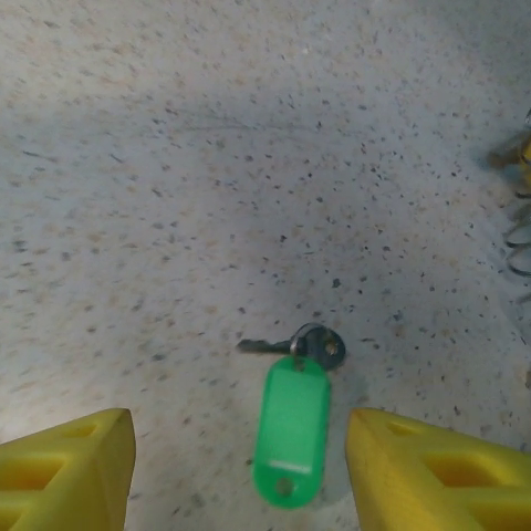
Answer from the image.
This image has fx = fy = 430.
lateral correction for the green plastic tag at <290, 429> (centimeters; use signs: + is right)	1.7
the green plastic tag at <290, 429> ahead of fingertips along the gripper's axis (centimeters)	3.7
